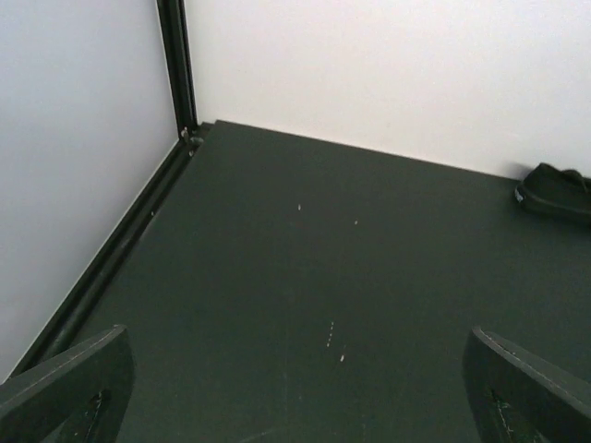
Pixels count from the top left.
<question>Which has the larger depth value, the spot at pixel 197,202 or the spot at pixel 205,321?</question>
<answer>The spot at pixel 197,202</answer>
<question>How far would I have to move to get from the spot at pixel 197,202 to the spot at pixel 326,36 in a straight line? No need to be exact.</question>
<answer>31cm</answer>
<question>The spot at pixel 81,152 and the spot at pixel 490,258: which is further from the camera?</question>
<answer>The spot at pixel 490,258</answer>
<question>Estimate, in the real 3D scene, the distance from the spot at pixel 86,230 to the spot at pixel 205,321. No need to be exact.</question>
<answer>21cm</answer>
